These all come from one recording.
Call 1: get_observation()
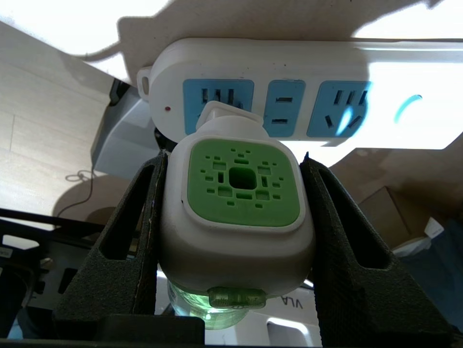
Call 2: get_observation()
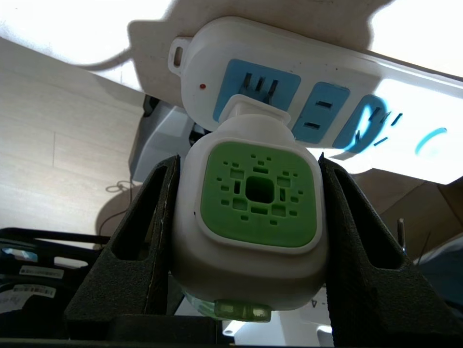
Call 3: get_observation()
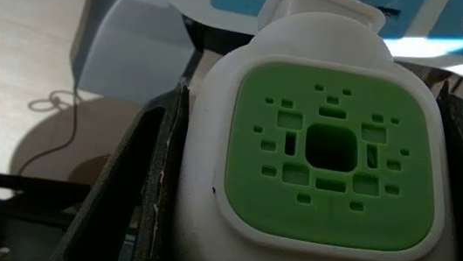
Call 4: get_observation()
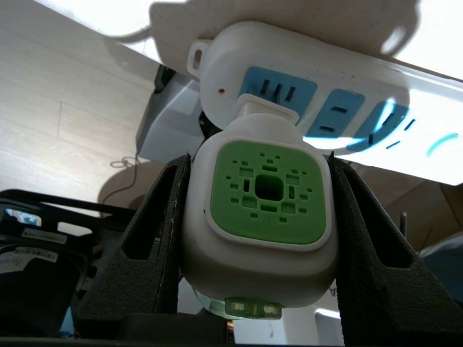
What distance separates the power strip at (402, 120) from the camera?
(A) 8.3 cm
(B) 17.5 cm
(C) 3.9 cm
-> B
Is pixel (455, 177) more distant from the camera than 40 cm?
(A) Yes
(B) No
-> B
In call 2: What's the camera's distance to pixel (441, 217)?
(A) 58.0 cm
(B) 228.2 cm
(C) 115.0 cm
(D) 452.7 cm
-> C
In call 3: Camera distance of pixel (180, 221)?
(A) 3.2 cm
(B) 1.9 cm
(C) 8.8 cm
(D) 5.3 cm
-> C
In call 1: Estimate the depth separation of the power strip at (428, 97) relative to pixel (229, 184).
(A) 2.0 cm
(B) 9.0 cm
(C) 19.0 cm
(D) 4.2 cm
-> B
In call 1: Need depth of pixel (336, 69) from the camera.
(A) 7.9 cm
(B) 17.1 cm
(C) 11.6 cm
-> B
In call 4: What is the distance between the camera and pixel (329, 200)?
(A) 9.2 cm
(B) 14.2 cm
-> A
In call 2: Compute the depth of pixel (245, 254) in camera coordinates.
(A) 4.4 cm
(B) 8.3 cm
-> B
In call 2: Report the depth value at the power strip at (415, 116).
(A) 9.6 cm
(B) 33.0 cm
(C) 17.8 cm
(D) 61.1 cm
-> C
